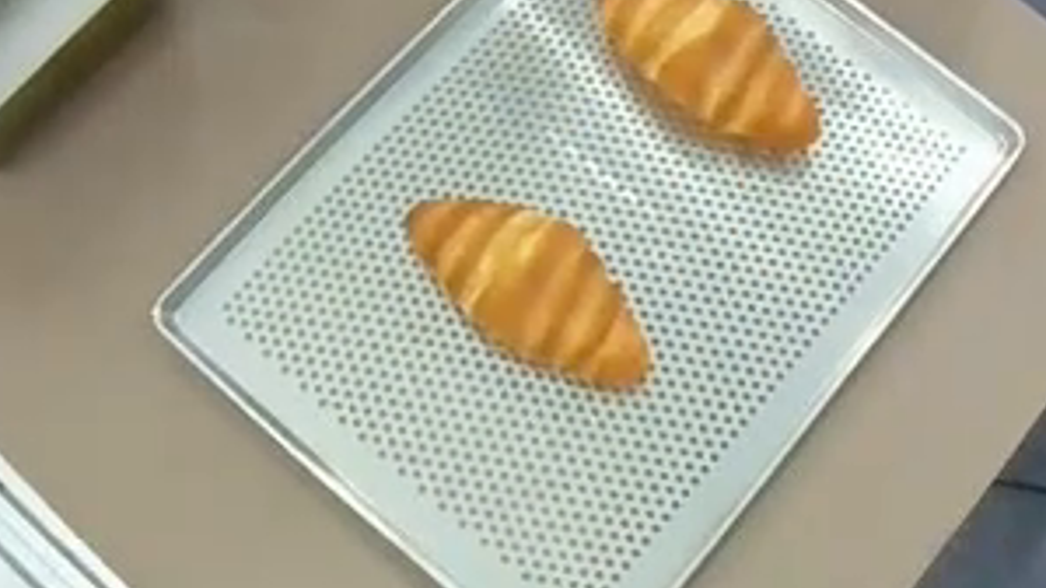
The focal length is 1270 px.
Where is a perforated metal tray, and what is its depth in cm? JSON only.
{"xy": [561, 505], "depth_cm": 64.4}
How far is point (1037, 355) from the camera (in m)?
0.682
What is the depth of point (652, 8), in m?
0.682
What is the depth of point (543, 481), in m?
0.648
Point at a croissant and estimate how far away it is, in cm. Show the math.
Position in the image: (523, 271)
Opposite edges: (462, 200), (615, 387)
Size in pixels = sqrt((615 - 462)^2 + (387 - 200)^2) = 242 px
Real size: about 12.5 cm
Distance = focal length * real size / size in pixels = 1270 * 12.5 / 242 = 65.6 cm
